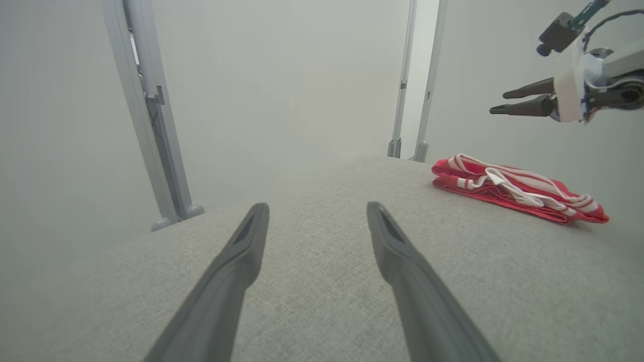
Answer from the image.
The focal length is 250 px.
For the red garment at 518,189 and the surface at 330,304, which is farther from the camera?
That would be the red garment at 518,189.
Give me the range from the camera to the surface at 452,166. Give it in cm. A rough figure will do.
Close to 32 centimeters.
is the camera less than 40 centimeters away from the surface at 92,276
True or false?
true
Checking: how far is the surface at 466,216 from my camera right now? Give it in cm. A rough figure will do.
Roughly 27 centimeters.
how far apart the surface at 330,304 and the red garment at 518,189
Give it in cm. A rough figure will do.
Looks like 27 centimeters.
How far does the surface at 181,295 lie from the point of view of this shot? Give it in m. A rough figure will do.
Depth: 0.17 meters.
